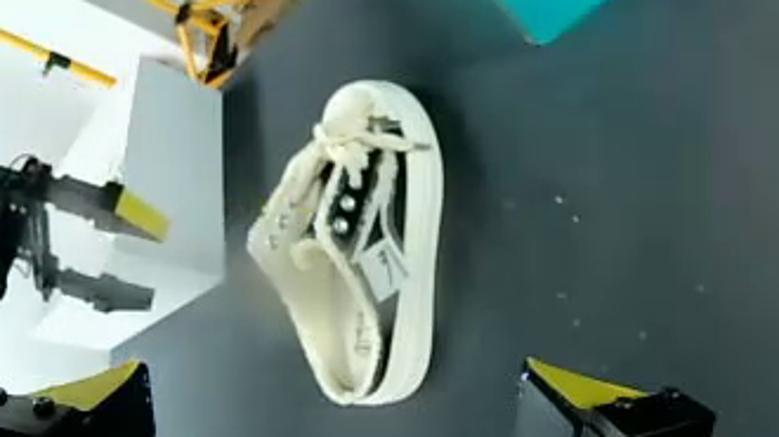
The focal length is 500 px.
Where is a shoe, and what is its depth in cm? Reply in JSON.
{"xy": [343, 239], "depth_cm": 32.0}
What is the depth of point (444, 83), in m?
0.409
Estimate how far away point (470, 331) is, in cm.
32.6
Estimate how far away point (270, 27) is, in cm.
217.3
